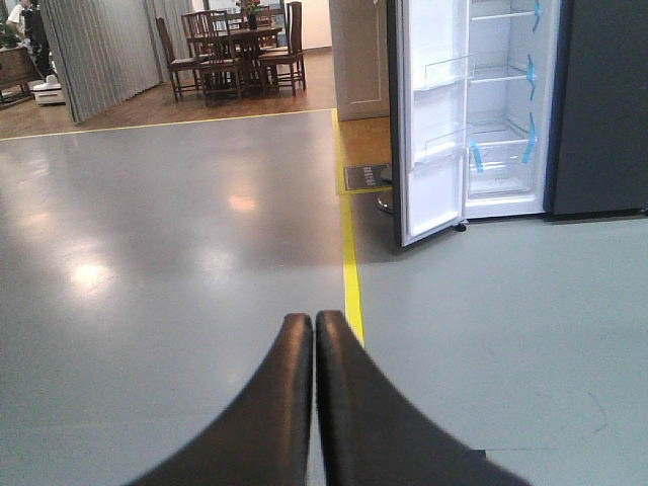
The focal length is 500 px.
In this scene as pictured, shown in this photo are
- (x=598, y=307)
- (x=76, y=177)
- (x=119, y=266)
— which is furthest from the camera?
(x=76, y=177)

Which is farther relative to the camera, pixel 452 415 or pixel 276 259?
pixel 276 259

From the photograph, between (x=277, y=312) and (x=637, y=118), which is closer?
(x=277, y=312)

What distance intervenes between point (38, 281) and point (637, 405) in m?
2.21

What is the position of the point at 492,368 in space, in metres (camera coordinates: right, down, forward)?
(0.500, 0.404, 1.397)

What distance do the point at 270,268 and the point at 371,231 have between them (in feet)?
1.70

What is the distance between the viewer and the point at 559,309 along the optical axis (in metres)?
1.60

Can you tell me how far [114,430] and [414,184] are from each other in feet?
4.24

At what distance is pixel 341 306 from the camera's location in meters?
1.75

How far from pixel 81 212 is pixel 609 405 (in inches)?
108.05

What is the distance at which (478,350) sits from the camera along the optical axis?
1.47 m

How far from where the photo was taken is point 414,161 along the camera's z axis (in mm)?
1868

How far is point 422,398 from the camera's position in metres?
1.32

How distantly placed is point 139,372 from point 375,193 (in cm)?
158.5

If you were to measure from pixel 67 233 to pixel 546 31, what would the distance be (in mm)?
2463

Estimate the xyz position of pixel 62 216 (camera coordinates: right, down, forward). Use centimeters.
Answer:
(-145.3, -3.8, 292.8)

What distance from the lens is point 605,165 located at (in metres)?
2.05

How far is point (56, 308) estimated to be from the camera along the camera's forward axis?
6.453 ft

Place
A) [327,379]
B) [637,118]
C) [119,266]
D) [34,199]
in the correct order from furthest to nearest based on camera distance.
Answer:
[34,199] → [119,266] → [637,118] → [327,379]

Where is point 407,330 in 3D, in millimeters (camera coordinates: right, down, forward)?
(302, 343, 1591)

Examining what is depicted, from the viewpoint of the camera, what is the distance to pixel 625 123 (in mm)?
1978

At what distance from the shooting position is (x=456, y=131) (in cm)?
196.6
